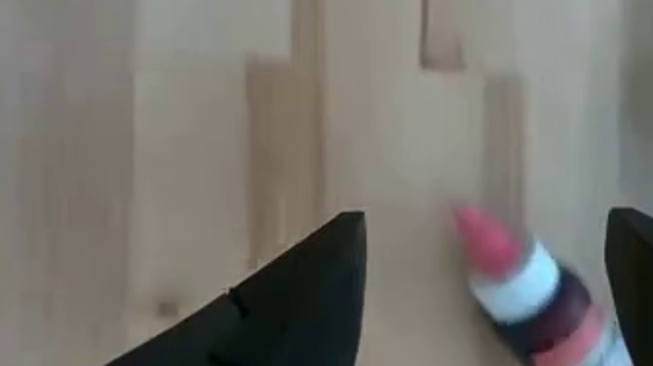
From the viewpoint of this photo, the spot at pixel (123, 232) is 197 mm away.
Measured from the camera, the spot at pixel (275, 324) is 71 mm away.
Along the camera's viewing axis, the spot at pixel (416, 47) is 215 mm out.
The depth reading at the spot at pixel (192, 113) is 199 mm.
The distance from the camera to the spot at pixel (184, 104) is 198 mm.
